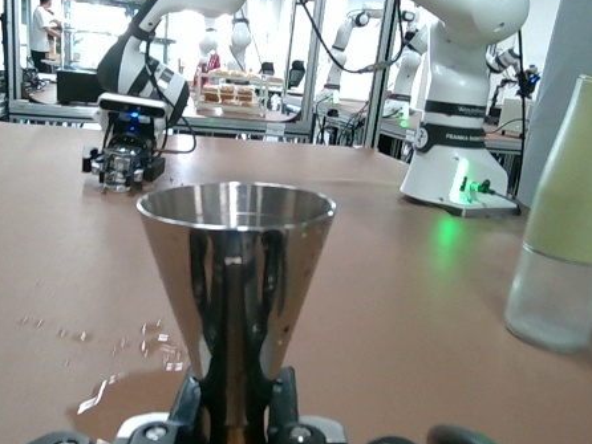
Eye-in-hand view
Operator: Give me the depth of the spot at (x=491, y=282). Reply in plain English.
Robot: 613mm or so.
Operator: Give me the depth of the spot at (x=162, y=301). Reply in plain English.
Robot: 461mm or so.
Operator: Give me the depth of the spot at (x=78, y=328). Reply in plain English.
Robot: 400mm or so.
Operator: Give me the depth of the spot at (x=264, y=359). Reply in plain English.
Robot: 123mm or so.
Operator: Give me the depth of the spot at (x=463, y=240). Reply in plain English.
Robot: 774mm or so.
